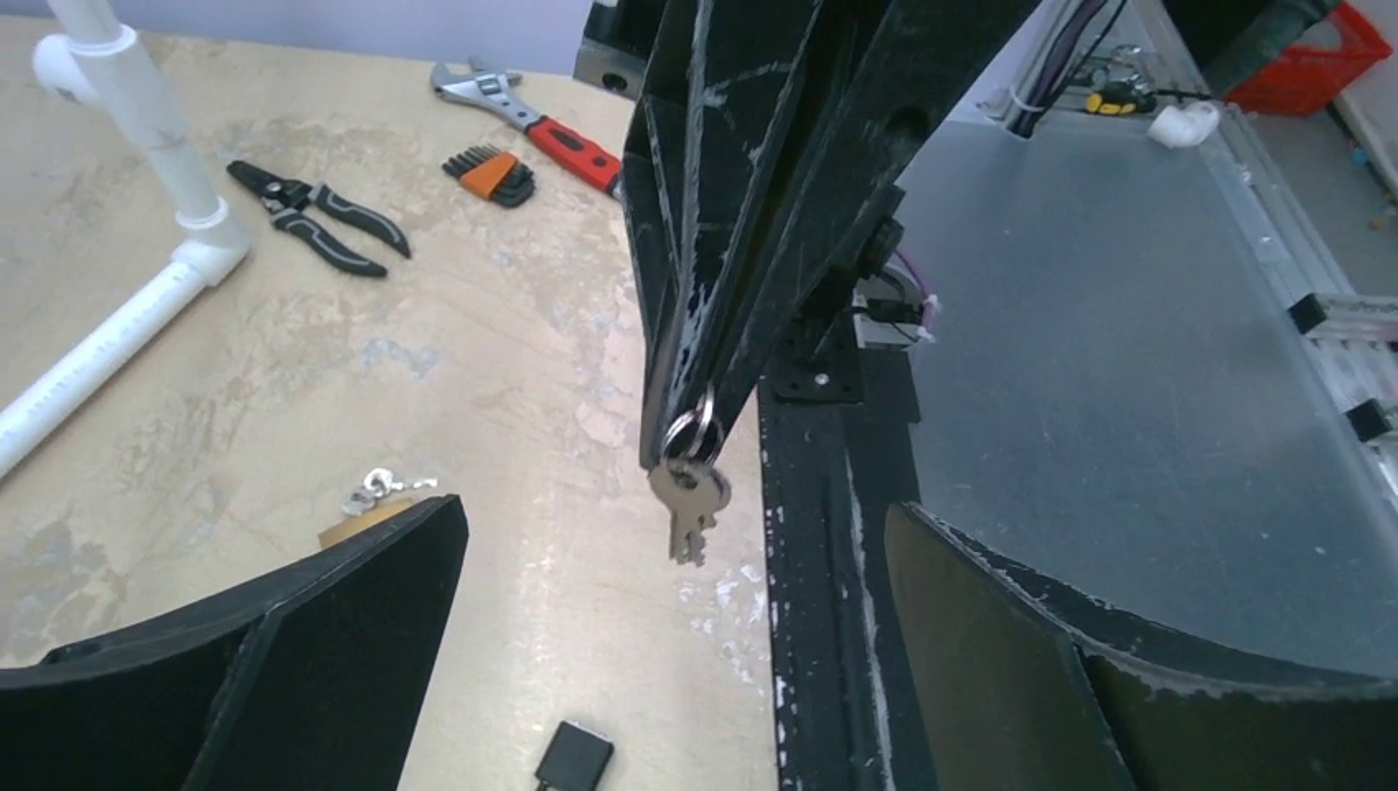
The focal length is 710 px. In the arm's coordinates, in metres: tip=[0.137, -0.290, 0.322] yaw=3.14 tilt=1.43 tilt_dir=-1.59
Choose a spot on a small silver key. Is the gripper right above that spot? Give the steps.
Small silver key: pixel (689, 503)
Spot straight below the gripper: (671, 517)
Offset right in the image ≈ 0.003 m
Offset up in the image ≈ -0.001 m
Image right, in the arm's axes = (cos(yaw), sin(yaw)) = (cos(3.14), sin(3.14)) = (-1.000, 0.002)
Image up, in the arm's axes = (-sin(yaw), cos(yaw)) = (-0.002, -1.000)
Move = offset right · image right + offset up · image up = 0.003 · (-1.000, 0.002) + (-0.001) · (-0.002, -1.000) = (-0.003, 0.001) m
Target = tip + move = (0.137, -0.290) + (-0.003, 0.001) = (0.134, -0.289) m
Distance to move = √((-0.003)² + 0.001²) = 0.003 m
Lined up (within 0.02 m)? 0.003 < 0.02, so yes
